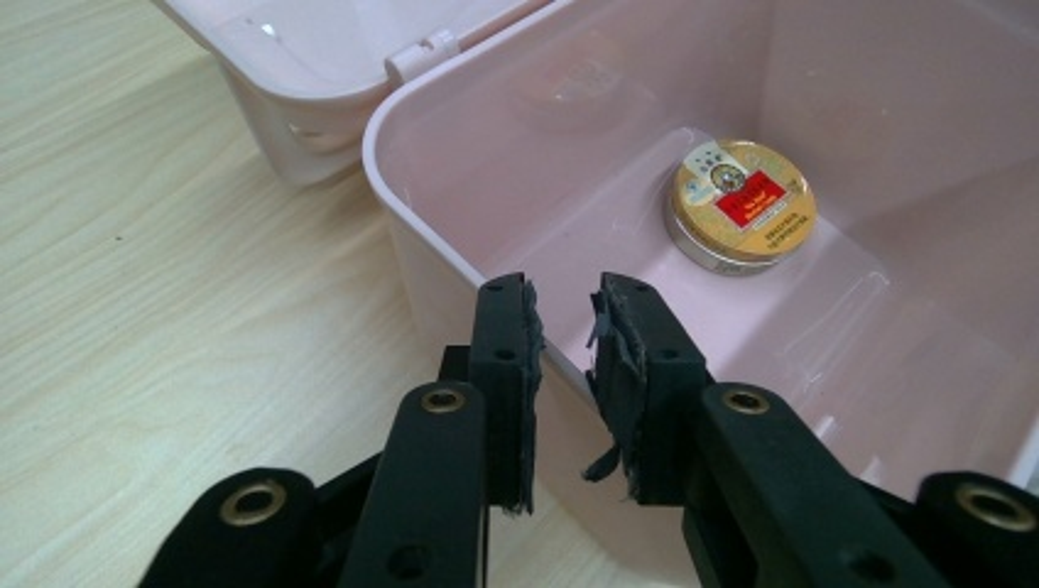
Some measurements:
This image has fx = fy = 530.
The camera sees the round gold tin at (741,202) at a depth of 25.7cm.
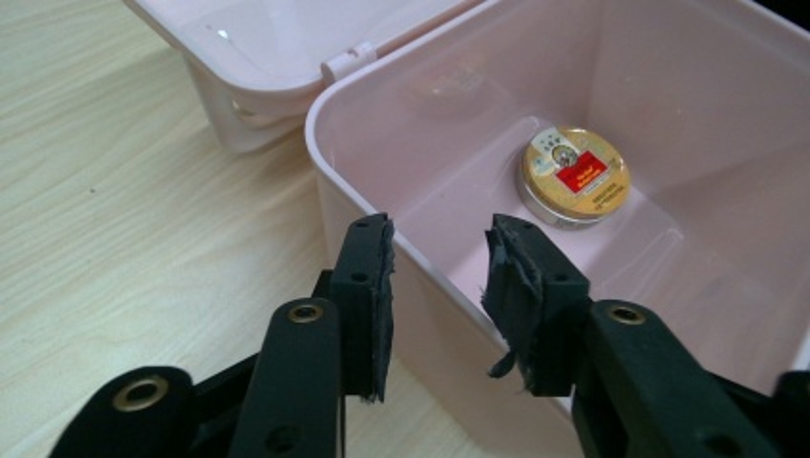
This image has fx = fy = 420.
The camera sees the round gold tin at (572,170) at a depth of 26.7cm.
